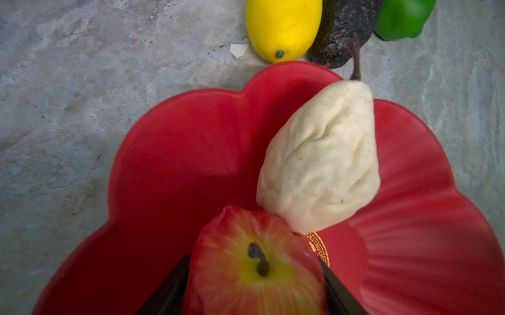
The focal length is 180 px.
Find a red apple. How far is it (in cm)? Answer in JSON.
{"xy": [256, 269], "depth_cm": 6.8}
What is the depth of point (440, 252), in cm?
12.9
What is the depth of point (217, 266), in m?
0.07
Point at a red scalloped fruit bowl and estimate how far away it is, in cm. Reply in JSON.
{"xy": [416, 256], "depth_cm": 13.7}
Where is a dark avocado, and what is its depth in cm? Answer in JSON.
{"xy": [349, 17], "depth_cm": 14.9}
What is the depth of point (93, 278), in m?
0.07
